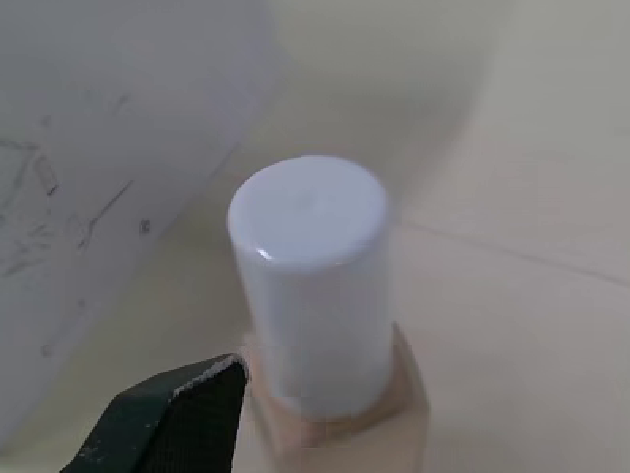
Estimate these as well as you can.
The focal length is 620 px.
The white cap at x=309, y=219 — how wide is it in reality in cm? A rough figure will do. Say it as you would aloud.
two centimetres

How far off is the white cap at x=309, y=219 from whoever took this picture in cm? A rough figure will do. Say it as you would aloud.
eight centimetres

